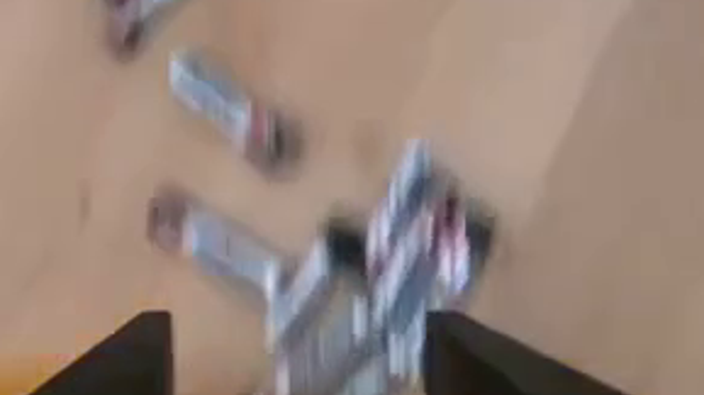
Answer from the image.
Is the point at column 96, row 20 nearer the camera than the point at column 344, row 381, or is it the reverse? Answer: the point at column 344, row 381
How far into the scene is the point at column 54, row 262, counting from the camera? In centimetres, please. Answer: about 26.5 cm
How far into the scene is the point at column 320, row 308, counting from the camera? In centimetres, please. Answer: about 24.5 cm
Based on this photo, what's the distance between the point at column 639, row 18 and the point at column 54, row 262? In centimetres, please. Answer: about 20.3 cm
